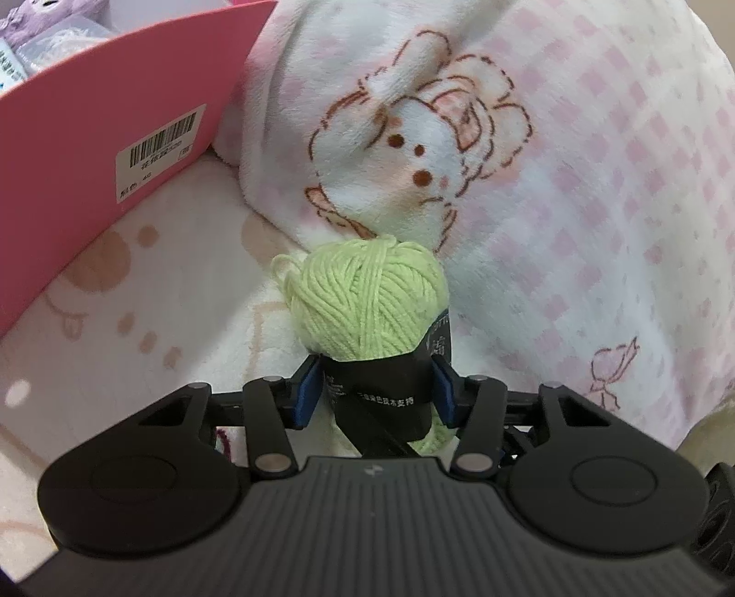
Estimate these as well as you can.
To grasp the yarn at [361, 299], the gripper must open about 65 millimetres.
